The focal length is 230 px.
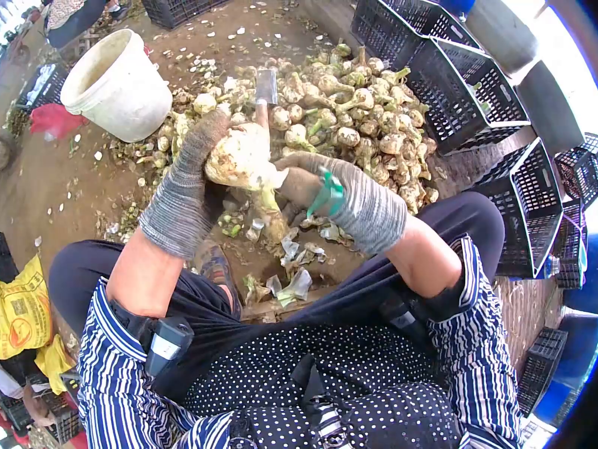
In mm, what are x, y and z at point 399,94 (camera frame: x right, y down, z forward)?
(295, -358, 527)

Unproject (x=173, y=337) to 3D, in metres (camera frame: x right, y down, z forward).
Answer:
(-0.109, 0.103, 0.165)

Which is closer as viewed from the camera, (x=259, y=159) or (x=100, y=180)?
(x=259, y=159)

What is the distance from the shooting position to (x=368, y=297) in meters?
0.29

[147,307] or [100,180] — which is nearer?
[147,307]

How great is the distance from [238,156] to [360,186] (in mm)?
102

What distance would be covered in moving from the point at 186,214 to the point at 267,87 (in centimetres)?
46.3

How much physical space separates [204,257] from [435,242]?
0.54m

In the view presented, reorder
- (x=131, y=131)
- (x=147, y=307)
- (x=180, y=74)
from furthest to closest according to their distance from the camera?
(x=180, y=74)
(x=131, y=131)
(x=147, y=307)

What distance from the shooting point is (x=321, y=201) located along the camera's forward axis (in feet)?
0.58

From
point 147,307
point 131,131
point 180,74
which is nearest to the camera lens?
point 147,307

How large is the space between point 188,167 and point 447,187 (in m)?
0.69

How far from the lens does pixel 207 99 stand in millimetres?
508

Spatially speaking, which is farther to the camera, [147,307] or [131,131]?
[131,131]

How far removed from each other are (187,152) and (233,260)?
0.50 meters

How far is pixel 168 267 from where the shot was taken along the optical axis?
0.632ft

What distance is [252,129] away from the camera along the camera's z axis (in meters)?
0.17

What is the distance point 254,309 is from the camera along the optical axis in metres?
0.58

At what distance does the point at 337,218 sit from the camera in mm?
186

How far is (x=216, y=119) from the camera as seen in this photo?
0.15 m

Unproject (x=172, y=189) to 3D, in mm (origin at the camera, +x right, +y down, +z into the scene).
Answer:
(-100, -29, 162)

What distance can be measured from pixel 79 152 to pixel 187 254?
36.49 inches

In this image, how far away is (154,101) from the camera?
52.6 centimetres
